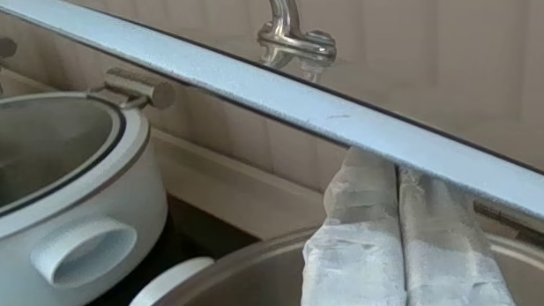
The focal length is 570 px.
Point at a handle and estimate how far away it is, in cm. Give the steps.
Location: (85, 250)
Opposite edges: (37, 270), (136, 232)
Size in pixels = √((136 − 37)² + (270 − 232)²) = 106 px
True size ≈ 8.6 cm
Distance from the camera = focal length × true size ÷ size in pixels = 570 × 8.6 ÷ 106 = 46.2 cm
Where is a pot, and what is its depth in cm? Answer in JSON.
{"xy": [6, 219], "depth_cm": 46.1}
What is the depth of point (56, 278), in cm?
46.6
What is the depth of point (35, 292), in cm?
48.0
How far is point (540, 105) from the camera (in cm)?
41.0
